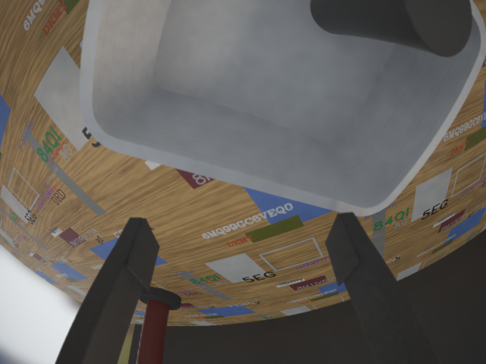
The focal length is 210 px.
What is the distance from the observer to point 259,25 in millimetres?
102

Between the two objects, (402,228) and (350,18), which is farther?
(402,228)

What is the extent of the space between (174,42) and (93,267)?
1.338 ft

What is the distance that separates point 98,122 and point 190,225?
0.167 meters

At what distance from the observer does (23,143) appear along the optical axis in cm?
14.5

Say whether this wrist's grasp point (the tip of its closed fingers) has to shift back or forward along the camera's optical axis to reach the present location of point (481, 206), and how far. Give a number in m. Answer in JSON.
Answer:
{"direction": "forward", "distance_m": 0.121}

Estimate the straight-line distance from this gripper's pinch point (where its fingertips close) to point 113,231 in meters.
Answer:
0.214

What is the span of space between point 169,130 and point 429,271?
0.662 m

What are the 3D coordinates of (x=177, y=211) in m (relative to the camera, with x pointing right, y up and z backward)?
(-0.066, -0.030, -0.207)

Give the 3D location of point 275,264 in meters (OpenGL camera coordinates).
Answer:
(0.045, -0.113, -0.275)

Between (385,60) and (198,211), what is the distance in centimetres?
20.7

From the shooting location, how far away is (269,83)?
12.6cm

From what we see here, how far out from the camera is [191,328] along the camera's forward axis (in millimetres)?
631

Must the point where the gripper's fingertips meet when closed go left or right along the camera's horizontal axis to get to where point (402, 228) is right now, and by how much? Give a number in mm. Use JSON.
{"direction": "right", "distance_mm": 224}

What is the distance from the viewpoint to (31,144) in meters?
0.148

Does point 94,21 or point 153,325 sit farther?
point 153,325

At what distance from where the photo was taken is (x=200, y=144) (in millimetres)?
92

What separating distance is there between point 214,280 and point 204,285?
0.032m

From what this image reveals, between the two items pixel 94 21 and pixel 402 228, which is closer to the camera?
pixel 94 21

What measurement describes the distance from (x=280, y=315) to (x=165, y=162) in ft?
1.754

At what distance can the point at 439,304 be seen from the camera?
0.305 m

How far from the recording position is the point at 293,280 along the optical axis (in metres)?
0.313

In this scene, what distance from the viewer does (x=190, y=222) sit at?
218 millimetres

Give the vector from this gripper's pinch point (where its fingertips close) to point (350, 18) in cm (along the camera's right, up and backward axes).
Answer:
(4.4, 9.0, 4.1)

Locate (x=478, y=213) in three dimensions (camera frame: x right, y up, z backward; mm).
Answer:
(469, -63, -235)
